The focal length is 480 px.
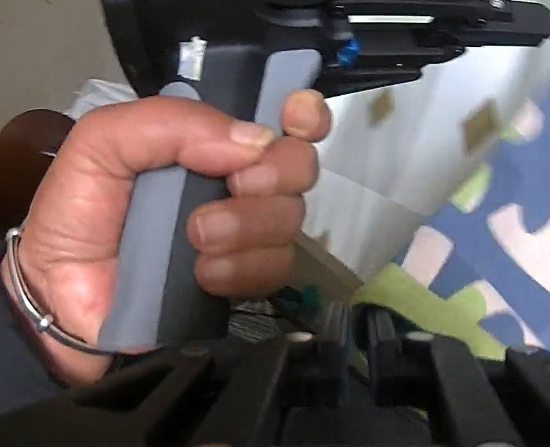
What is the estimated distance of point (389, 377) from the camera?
0.092 meters

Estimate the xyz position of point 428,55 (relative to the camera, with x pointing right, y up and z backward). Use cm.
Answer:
(7.4, 8.4, -21.8)

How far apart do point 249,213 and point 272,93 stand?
0.047 metres

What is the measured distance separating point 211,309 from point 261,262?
0.025m

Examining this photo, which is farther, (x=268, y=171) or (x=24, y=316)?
(x=24, y=316)

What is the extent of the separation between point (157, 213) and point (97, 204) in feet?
0.075

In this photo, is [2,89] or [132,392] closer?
[132,392]

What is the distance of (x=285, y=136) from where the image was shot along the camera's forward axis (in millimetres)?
174

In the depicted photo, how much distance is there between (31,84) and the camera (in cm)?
367.3

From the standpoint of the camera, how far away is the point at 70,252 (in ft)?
0.550

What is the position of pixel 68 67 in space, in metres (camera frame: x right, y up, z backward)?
(-1.812, 1.283, -3.680)

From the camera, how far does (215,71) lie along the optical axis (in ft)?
0.554

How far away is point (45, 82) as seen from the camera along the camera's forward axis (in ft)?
12.097

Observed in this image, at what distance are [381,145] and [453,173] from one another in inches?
5.30

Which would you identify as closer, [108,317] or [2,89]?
[108,317]

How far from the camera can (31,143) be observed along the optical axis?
102.9cm

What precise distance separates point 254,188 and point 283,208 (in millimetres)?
13

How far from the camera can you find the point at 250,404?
0.071 metres

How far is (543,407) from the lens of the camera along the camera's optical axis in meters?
0.063

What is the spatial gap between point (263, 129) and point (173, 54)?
5.0 cm

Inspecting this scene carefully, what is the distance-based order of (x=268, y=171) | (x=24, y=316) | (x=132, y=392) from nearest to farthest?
(x=132, y=392) < (x=268, y=171) < (x=24, y=316)

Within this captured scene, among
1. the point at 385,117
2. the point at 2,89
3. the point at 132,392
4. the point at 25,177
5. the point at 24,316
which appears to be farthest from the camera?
the point at 2,89

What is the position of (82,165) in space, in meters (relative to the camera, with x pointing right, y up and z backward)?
(-0.069, 0.020, -0.159)
